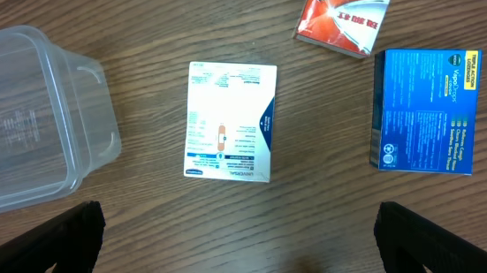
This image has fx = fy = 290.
> After going 4.4 inches forward, am I still short of the blue box at pixel (427, 79)?
1. No 2. Yes
2
> How far should I advance the hand so its fingertips are level with the container at pixel (38, 136)?
1. 8 inches 2. 4 inches
1
> To get my fingers lined up with the container at pixel (38, 136), which way and how far do I move sideways?
1. 9 inches left 2. 9 inches right
1
> Could you tell me how far to the left or right the blue box at pixel (427, 79) is from the fingers?
1. 7 inches right 2. 7 inches left
1
